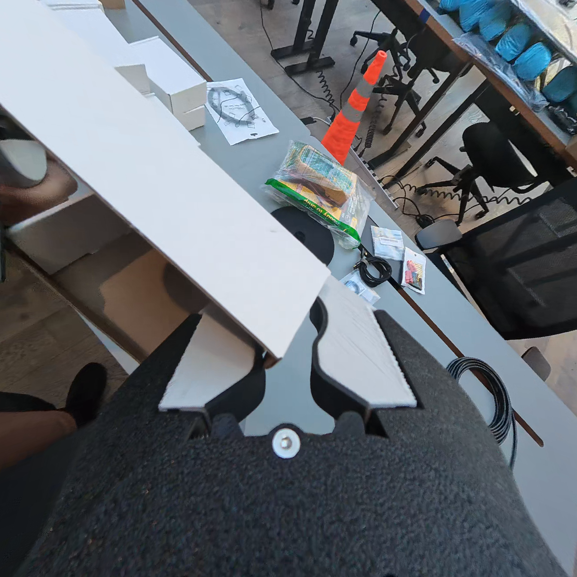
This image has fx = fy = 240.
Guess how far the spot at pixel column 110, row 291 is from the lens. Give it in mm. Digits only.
189
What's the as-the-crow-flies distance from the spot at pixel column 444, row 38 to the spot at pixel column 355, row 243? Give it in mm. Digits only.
1352
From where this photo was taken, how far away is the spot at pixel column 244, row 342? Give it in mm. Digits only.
81
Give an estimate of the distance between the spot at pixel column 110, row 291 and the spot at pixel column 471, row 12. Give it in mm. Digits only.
1920
